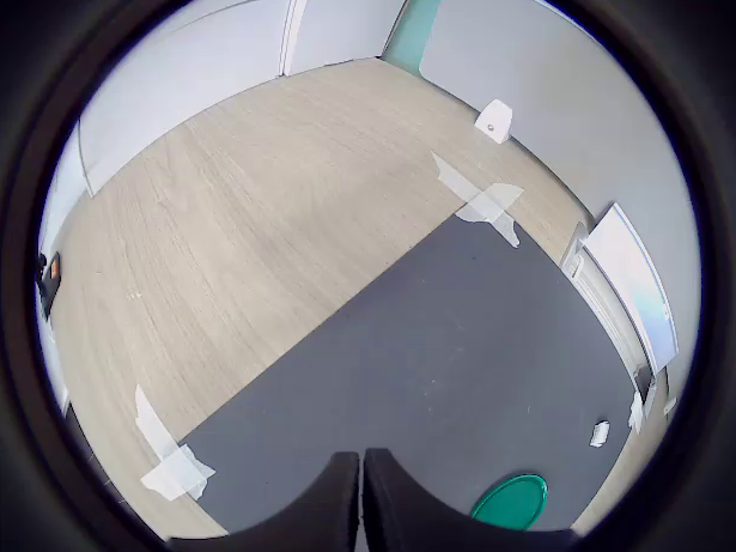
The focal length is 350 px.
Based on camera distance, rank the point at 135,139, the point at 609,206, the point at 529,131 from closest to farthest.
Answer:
the point at 135,139, the point at 609,206, the point at 529,131

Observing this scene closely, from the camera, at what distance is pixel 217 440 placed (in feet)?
0.58

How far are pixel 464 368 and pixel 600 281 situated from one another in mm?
263

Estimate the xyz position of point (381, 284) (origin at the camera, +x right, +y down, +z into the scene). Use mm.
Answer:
(10, 6, 253)

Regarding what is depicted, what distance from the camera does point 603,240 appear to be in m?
0.32

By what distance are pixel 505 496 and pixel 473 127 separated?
16.82 inches

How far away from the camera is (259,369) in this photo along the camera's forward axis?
20.9 centimetres

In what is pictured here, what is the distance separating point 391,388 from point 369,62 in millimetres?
483

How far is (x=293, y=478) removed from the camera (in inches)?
6.93

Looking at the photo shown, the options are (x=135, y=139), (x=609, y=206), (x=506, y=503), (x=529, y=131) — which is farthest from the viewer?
(x=529, y=131)

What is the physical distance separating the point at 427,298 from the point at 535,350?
4.25 inches

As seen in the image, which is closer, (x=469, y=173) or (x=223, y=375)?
(x=223, y=375)

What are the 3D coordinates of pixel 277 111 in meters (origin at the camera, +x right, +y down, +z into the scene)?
(-0.107, -0.193, 0.335)

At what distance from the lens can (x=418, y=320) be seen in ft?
0.80

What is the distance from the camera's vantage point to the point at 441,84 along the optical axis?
1.287 feet

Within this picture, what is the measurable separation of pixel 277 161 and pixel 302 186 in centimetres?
4.4

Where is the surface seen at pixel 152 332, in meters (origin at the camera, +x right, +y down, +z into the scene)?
(-0.167, 0.043, 0.201)

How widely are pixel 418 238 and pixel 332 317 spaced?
3.90 inches

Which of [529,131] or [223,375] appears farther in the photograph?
[529,131]

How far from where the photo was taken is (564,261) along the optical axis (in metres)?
0.30

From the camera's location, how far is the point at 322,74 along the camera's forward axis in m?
0.40

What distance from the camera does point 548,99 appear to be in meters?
0.28

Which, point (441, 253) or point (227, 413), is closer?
point (227, 413)
